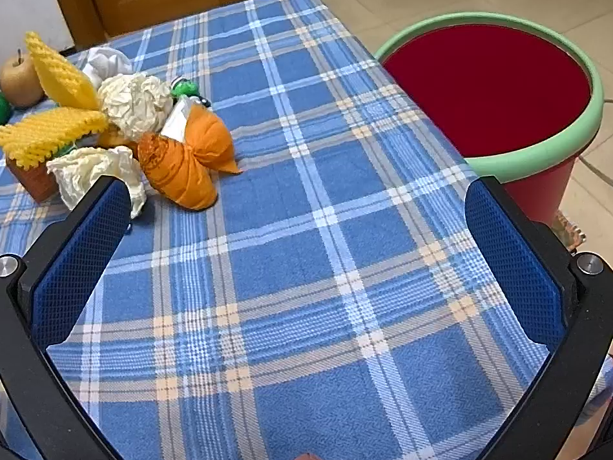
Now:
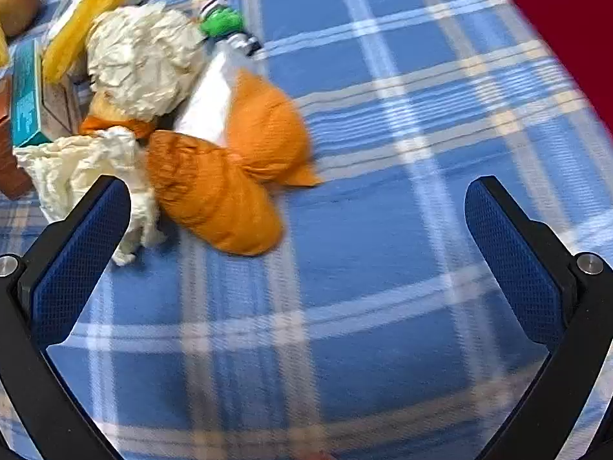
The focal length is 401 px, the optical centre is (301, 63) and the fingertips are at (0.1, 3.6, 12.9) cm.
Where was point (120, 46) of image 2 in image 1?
[122, 94]
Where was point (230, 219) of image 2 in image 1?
[184, 179]
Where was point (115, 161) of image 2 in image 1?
[121, 167]
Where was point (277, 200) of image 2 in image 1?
[213, 176]
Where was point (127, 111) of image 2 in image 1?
[126, 134]
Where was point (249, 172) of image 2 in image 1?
[196, 156]
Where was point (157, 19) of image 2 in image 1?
[144, 79]
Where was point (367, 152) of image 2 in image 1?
[271, 154]
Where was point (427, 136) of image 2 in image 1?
[308, 144]
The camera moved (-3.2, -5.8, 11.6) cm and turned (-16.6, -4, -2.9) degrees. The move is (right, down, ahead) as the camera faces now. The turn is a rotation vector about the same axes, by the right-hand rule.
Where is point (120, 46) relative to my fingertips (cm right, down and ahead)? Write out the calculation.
In image 1: (122, 94)
Lens distortion: large, but it mostly cancels out here
With the camera's turn undone = (122, 94) rotated by (16.6, 4, 2.9) degrees = (153, -31)
Disparity in y = -31 - 46 = -77 px
Pixels from centre = -31 - 63 = -94 px
Depth = (focal length * move down - pixels from centre * move ahead) / disparity = (401 * (-5.8) - (-94) * 11.6) / (-77) = (-2325.8 - (-1090.4)) / (-77) = -1235.4 / (-77) = 16.0 cm
Right of the camera ≈ -7.9 cm
Down from the camera ≈ -0.7 cm
Offset = (right, down, depth) - fingertips = (-7.9, -0.7, 16.0) - (0.1, 3.6, 12.9) = (-8.0, -4.3, 3.1) cm
If I closed now, would that point be between the fingertips? no
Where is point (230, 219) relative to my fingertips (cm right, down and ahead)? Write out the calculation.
In image 1: (184, 179)
Lens distortion: small
With the camera's turn undone = (184, 179) rotated by (16.6, 4, 2.9) degrees = (215, 54)
Disparity in y = 54 - 219 = -165 px
Pixels from centre = 54 - 63 = -9 px
Depth = (focal length * move down - pixels from centre * move ahead) / disparity = (401 * (-5.8) - (-9) * 11.6) / (-165) = (-2325.8 - (-104.4)) / (-165) = -2221.4 / (-165) = 13.5 cm
Right of the camera ≈ -2.6 cm
Down from the camera ≈ 5.6 cm
Offset = (right, down, depth) - fingertips = (-2.6, 5.6, 13.5) - (0.1, 3.6, 12.9) = (-2.7, 2.0, 0.6) cm
If I closed now, would that point be between the fingertips? no
